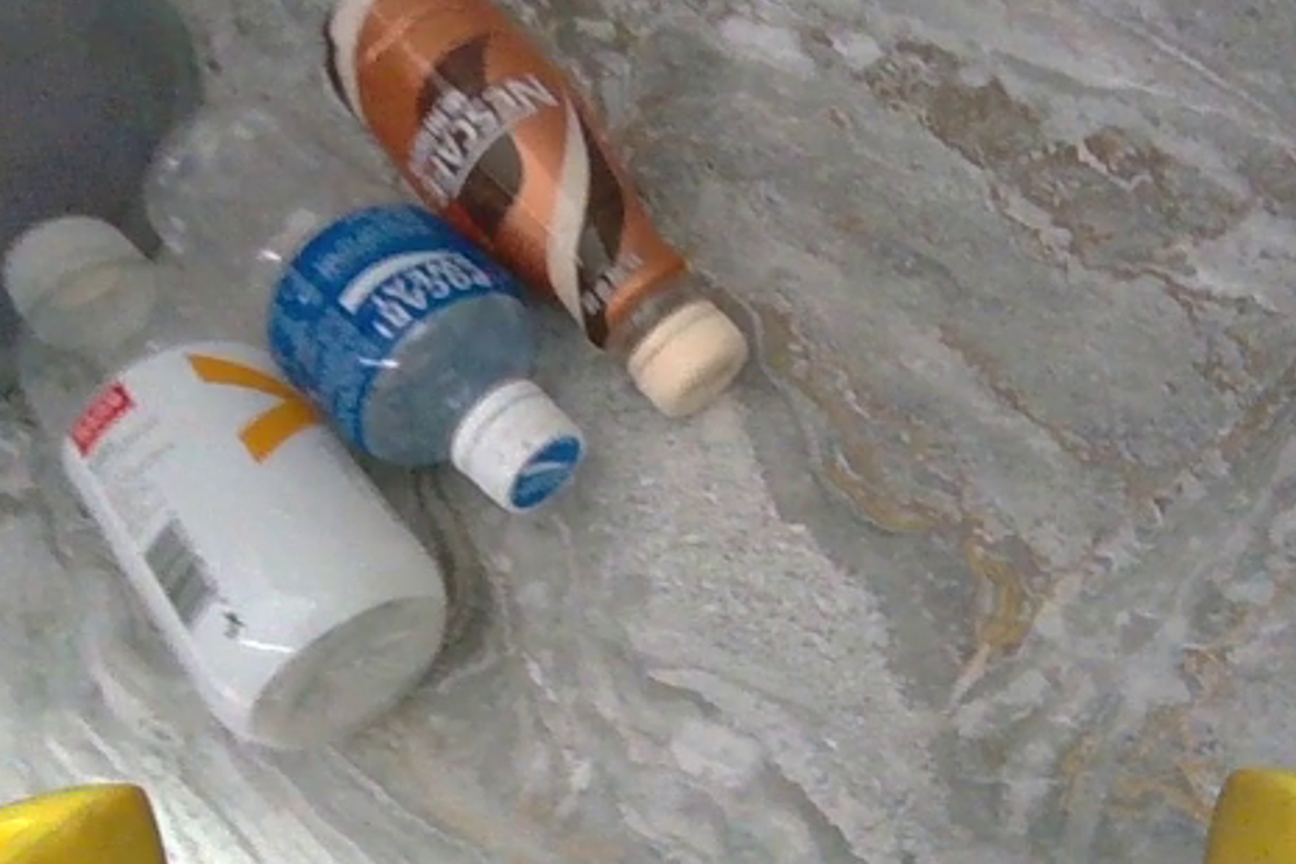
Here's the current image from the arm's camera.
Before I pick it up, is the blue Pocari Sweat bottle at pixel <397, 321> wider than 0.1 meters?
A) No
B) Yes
A
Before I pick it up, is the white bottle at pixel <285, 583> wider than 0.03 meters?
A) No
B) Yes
B
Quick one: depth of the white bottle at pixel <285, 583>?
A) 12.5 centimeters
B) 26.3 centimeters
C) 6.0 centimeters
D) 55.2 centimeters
B
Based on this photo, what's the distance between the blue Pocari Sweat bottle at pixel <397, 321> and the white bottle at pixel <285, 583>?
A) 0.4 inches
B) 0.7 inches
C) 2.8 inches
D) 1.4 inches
C
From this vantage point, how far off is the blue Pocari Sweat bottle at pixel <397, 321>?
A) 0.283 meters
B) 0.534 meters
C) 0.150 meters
A
